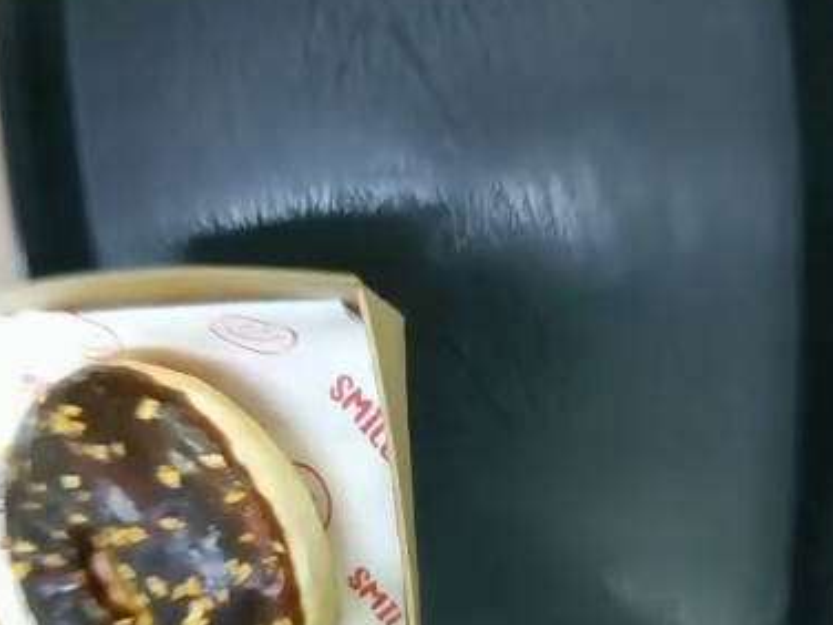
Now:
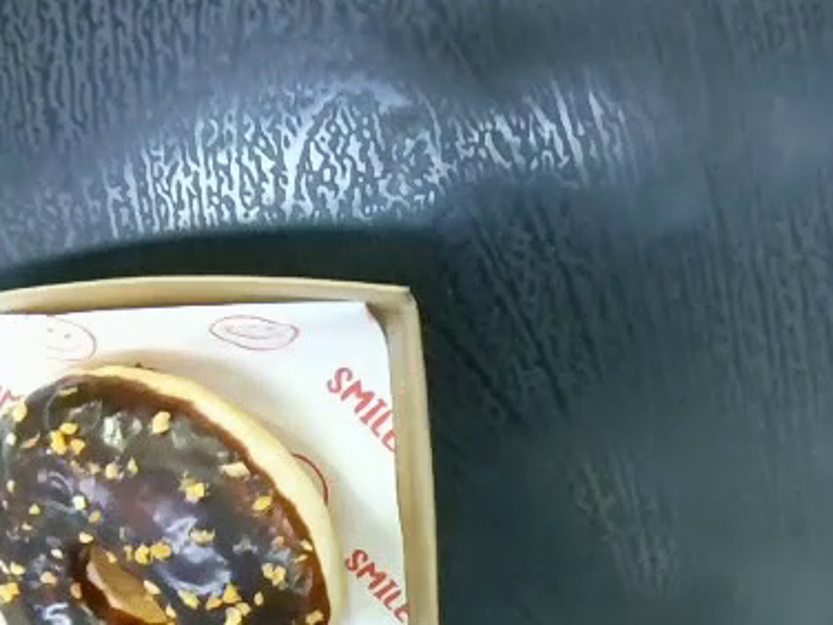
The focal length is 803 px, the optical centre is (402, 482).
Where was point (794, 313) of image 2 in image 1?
[693, 342]
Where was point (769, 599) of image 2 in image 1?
[687, 552]
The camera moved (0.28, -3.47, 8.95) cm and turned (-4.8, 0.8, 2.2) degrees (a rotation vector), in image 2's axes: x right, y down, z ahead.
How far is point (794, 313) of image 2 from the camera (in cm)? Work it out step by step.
Match in image 1: (693, 342)
Lens distortion: too large to triangulate
Estimated depth ≈ 17.1 cm
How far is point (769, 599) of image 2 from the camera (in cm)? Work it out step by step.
Match in image 1: (687, 552)
Lens distortion: too large to triangulate
Estimated depth ≈ 20.6 cm
